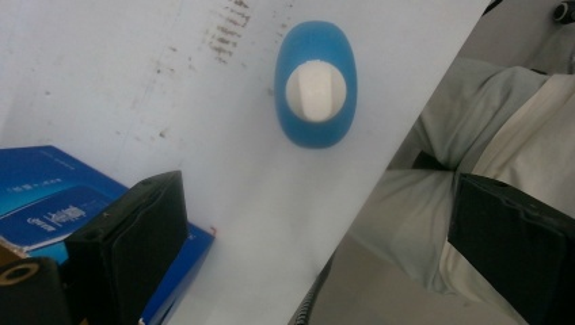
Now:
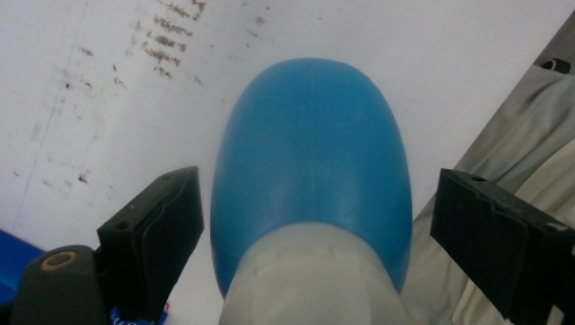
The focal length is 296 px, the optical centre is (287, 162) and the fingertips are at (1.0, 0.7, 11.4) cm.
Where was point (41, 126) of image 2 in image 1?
[138, 99]
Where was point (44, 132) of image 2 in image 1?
[140, 102]
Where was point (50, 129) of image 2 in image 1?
[144, 100]
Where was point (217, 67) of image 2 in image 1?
[256, 56]
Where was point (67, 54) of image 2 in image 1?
[160, 51]
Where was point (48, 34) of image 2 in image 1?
[149, 39]
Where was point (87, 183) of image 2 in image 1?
[165, 137]
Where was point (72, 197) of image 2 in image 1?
[154, 148]
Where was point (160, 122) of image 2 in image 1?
[217, 94]
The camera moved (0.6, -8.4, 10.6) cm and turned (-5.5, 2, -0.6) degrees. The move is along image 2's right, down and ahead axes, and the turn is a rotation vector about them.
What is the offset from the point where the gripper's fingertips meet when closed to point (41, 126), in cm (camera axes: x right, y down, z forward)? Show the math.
Match in image 1: (138, 99)
Lens distortion: small
Corrected for the turn = (138, 99) rotated by (5.5, -2, 0.6) degrees = (122, 65)
Disparity in x = 122 - 41 = 81 px
Pixels from centre = 122 - 287 = -165 px
Depth = (focal length · move right - pixels from centre · move ahead) / disparity = (296 · 0.6 - (-165) · 10.6) / 81 = (177.6 - (-1749)) / 81 = 1926.6 / 81 = 23.8 cm
Right of the camera ≈ -20.1 cm
Down from the camera ≈ -3.0 cm
From the fingertips = (right, down, depth) - fingertips = (-20.1, -3.0, 23.8) - (1.0, 0.7, 11.4) = (-21.1, -3.7, 12.4) cm
If I closed now, would that point be between the fingertips? no
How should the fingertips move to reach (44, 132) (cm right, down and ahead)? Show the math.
Match in image 1: (140, 102)
Lens distortion: small
Corrected for the turn = (140, 102) rotated by (5.5, -2, 0.6) degrees = (124, 69)
Disparity in x = 124 - 44 = 80 px
Pixels from centre = 124 - 287 = -163 px
Depth = (focal length · move right - pixels from centre · move ahead) / disparity = (296 · 0.6 - (-163) · 10.6) / 80 = (177.6 - (-1727.8)) / 80 = 1905.4 / 80 = 23.8 cm
Right of the camera ≈ -19.9 cm
Down from the camera ≈ -2.5 cm
From the fingertips = (right, down, depth) - fingertips = (-19.9, -2.5, 23.8) - (1.0, 0.7, 11.4) = (-20.9, -3.2, 12.4) cm
If I closed now, would that point be between the fingertips? no
